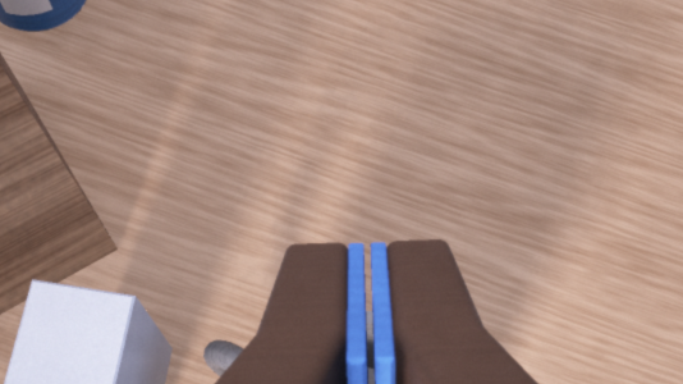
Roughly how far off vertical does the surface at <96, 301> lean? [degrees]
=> 90 degrees
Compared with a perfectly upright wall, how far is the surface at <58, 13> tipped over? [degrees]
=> 0 degrees
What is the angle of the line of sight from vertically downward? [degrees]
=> 21 degrees
